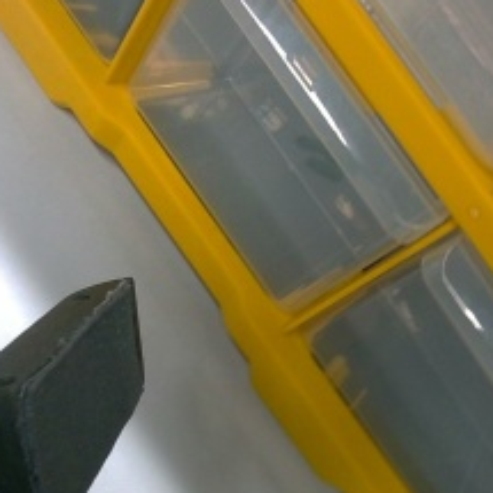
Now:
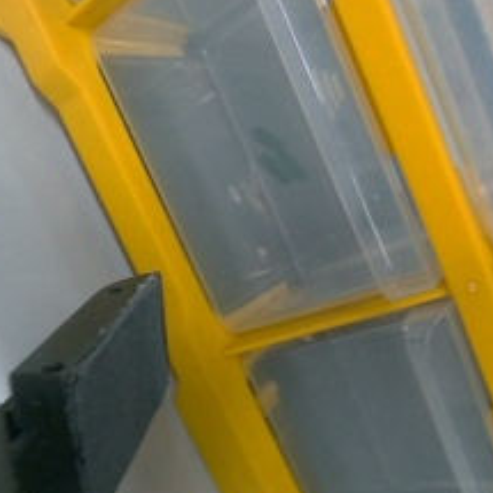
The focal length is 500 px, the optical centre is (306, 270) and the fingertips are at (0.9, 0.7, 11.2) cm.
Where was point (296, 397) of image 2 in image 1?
[360, 362]
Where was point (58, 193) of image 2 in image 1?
[126, 222]
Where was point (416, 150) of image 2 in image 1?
[392, 100]
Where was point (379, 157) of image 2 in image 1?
[362, 116]
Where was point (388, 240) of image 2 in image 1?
[385, 185]
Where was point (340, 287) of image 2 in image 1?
[364, 246]
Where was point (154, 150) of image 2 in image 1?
[195, 168]
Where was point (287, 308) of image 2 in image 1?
[331, 279]
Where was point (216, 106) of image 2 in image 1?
[250, 122]
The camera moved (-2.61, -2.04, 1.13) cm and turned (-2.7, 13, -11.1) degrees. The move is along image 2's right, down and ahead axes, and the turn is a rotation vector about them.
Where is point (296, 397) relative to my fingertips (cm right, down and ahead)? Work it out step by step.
Same point in image 1: (360, 362)
Lens distortion: small
Corrected for the turn = (360, 362) rotated by (2.7, -13, 11.1) degrees = (230, 336)
Parallax in x = 230 - 296 = -66 px
Pixels from centre = 230 - 306 = -76 px
Depth = (focal length * move right - pixels from centre * move ahead) / parallax = (500 * (-2.61) - (-76) * 1.13) / (-66) = (-1305 - (-85.88)) / (-66) = -1219.12 / (-66) = 18.5 cm
Right of the camera = (x - centre x) * depth / focal length = (296 - 306) * 18.5 / 500 = -0.4 cm
Down from the camera = (y - centre y) * depth / focal length = (397 - 270) * 18.5 / 500 = 4.7 cm
Offset = (right, down, depth) - fingertips = (-0.4, 4.7, 18.5) - (0.9, 0.7, 11.2) = (-1.3, 4.0, 7.3) cm
Is that point where the fingertips would close? no
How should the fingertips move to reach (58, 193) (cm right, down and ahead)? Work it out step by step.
Same point in image 1: (126, 222)
Lens distortion: small
Corrected for the turn = (126, 222) rotated by (2.7, -13, 11.1) degrees = (0, 141)
Parallax in x = 0 - 58 = -58 px
Pixels from centre = 0 - 306 = -306 px
Depth = (focal length * move right - pixels from centre * move ahead) / parallax = (500 * (-2.61) - (-306) * 1.13) / (-58) = (-1305 - (-345.78)) / (-58) = -959.22 / (-58) = 16.5 cm
Right of the camera = (x - centre x) * depth / focal length = (58 - 306) * 16.5 / 500 = -8.2 cm
Down from the camera = (y - centre y) * depth / focal length = (193 - 270) * 16.5 / 500 = -2.5 cm
Offset = (right, down, depth) - fingertips = (-8.2, -2.5, 16.5) - (0.9, 0.7, 11.2) = (-9.1, -3.2, 5.3) cm
Is that point where the fingertips would close? no
